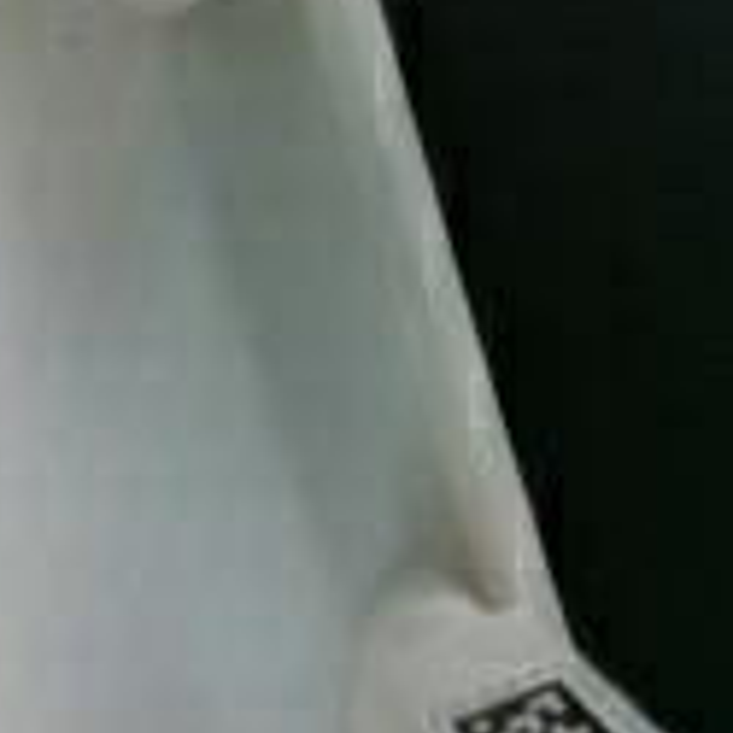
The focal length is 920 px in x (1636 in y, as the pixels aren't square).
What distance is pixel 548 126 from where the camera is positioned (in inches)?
8.47

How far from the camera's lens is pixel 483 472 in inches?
7.27

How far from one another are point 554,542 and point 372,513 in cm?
4.6

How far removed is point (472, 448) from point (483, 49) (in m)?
0.055

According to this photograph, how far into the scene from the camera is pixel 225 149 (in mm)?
190

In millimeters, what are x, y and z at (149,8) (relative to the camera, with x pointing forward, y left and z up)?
(176, 42, 39)

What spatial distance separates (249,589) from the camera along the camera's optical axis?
0.198 meters

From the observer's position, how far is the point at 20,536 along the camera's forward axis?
183 millimetres

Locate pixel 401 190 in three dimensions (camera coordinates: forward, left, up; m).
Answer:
(0.175, -0.007, 0.019)

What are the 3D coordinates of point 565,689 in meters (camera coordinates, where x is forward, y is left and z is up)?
(0.162, -0.034, -0.031)

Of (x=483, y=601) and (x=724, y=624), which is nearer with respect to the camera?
(x=483, y=601)

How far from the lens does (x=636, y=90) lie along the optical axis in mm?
222

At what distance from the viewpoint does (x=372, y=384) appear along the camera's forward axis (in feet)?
0.666

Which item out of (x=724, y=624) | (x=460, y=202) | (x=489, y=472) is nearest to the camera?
(x=489, y=472)

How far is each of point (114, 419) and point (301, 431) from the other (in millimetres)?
40

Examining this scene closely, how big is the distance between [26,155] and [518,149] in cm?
10.8

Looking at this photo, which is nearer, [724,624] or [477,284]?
[477,284]

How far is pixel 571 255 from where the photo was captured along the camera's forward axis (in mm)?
219

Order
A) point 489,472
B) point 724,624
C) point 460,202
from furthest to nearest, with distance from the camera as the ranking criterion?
point 724,624 → point 460,202 → point 489,472

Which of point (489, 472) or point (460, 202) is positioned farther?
point (460, 202)

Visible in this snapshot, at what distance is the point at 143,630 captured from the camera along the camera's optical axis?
0.628 feet

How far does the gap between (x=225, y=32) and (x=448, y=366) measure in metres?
0.060

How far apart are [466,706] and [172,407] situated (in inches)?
2.73
